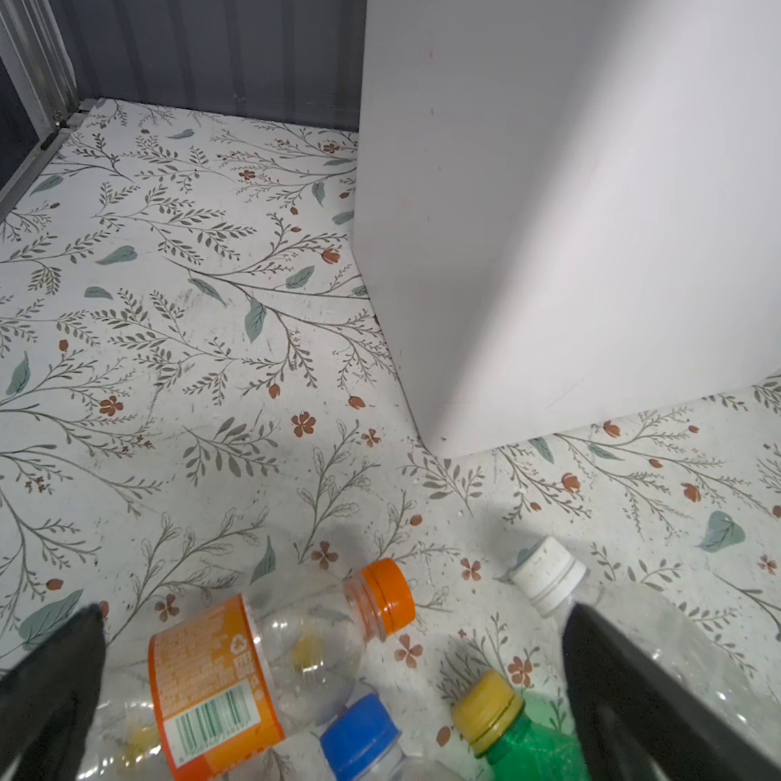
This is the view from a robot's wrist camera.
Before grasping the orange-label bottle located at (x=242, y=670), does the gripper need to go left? Yes.
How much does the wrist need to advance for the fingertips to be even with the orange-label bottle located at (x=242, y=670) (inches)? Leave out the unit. 2.0
